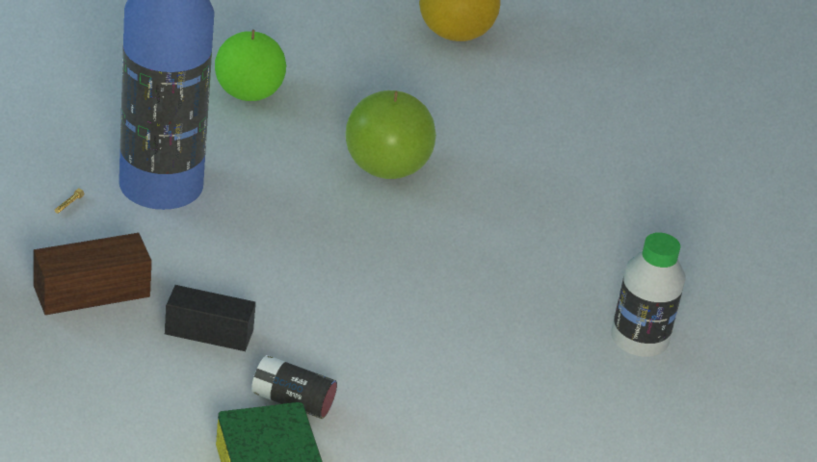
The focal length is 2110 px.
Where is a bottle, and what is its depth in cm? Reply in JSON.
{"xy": [649, 297], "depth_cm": 175.8}
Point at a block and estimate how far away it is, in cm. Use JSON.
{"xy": [209, 318], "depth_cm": 173.2}
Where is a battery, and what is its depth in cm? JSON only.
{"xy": [294, 386], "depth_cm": 168.2}
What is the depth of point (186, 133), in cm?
183.4
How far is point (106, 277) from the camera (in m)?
1.75
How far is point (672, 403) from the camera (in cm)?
175.8
